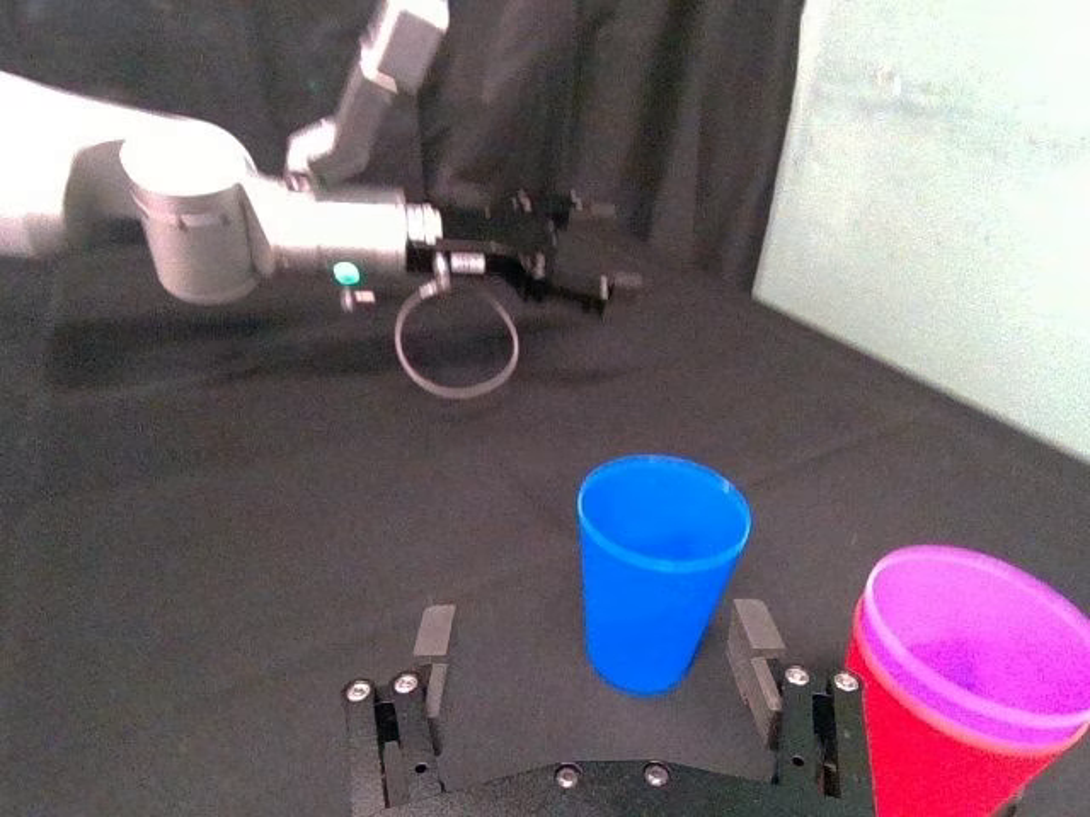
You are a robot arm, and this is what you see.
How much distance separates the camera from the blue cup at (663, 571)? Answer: 8.8 inches
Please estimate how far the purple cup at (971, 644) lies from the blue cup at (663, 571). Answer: 4.3 inches
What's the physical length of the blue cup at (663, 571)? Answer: 3.8 inches
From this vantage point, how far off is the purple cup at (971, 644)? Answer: 8.9 inches
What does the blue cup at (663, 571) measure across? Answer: 2.2 inches
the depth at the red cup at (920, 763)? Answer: 7.5 inches
